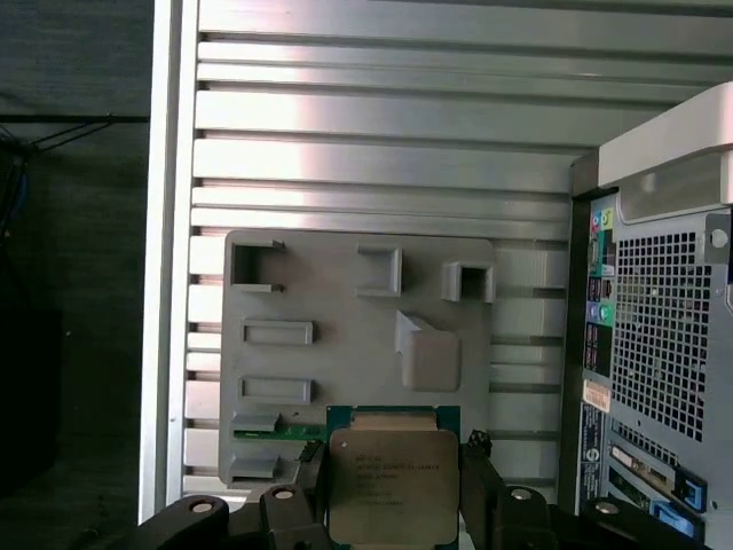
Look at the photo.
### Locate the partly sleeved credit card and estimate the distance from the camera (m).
No partly sleeved credit card in view

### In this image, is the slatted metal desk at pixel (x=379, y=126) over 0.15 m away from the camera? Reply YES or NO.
YES

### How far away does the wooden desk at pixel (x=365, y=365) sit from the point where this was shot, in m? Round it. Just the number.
Not in view

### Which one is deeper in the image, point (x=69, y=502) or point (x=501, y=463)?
point (x=69, y=502)

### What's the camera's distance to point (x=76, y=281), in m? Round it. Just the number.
1.19

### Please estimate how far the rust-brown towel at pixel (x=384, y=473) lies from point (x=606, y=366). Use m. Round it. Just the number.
No rust-brown towel in this image

